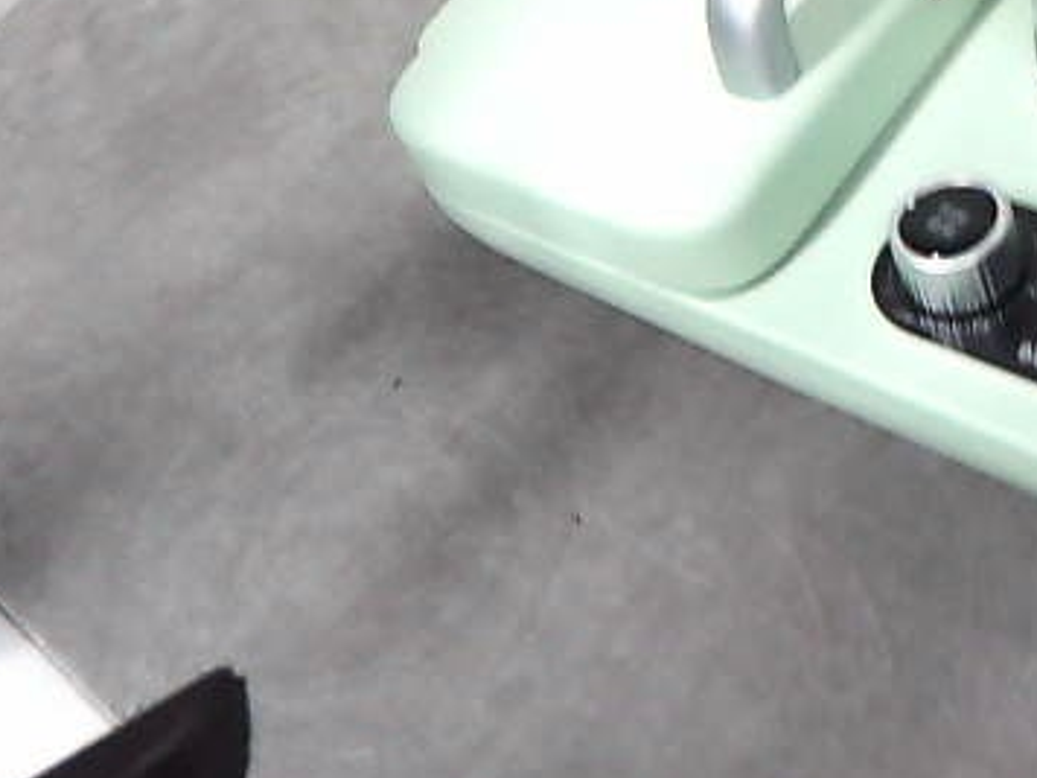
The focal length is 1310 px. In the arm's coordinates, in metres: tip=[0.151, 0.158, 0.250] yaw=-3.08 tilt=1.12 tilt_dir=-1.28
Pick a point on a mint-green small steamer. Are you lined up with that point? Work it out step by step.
Mint-green small steamer: at (683, 103)
Where the gripper would land if lowered vertically: below the picture
Gap right in the picture ~ -0.049 m
Gap up in the picture ~ 0.264 m
Picture right, in the arm's axes = (cos(yaw), sin(yaw)) = (cos(-3.08), sin(-3.08)) = (-0.998, -0.062)
Picture up, in the arm's axes = (-sin(yaw), cos(yaw)) = (0.062, -0.998)
Move = gap right * picture right + gap up * picture up = -0.049 * (-0.998, -0.062) + 0.264 * (0.062, -0.998) = (0.065, -0.260) m
New position = tip + move = (0.151, 0.158) + (0.065, -0.260) = (0.216, -0.102) m
Length of the move = sqrt(0.065**2 + (-0.260)**2) = 0.268 m
Lined up (within 0.02 m)? 0.268 >= 0.02, so no
